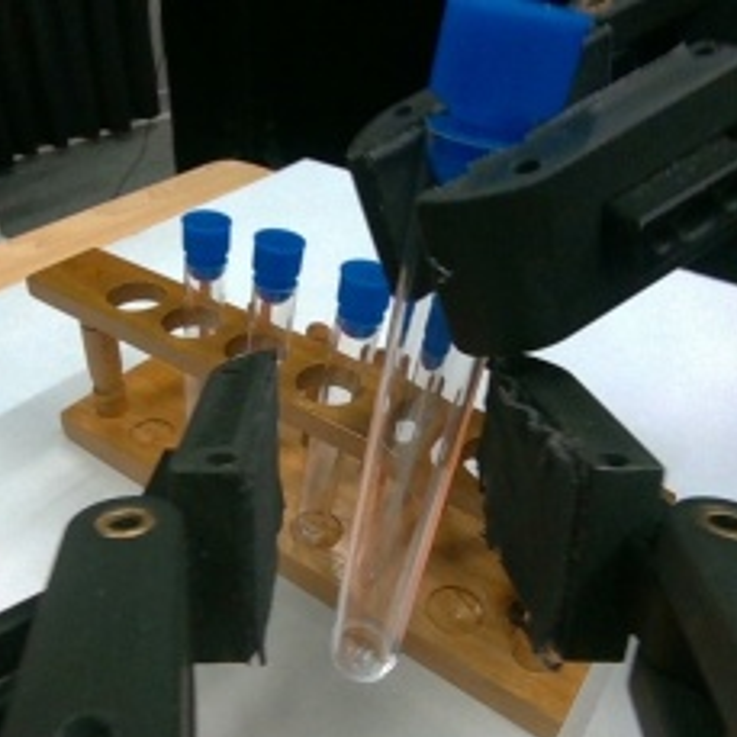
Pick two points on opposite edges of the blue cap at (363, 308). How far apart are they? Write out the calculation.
Actual size ~ 2.2 cm
Endpoints: (363, 262), (363, 336)
Apparent size = 336 - 262 = 74 px
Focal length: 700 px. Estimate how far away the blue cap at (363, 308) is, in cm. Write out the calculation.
Distance from the camera = focal length * actual size / apparent size = 700 * 2.2 / 74 = 20.8 cm
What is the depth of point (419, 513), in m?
0.109
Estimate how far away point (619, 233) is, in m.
0.080
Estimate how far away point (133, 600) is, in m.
0.060
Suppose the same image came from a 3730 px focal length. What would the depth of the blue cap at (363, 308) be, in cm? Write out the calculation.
Distance from the camera = focal length * actual size / apparent size = 3730 * 2.2 / 74 = 110.9 cm
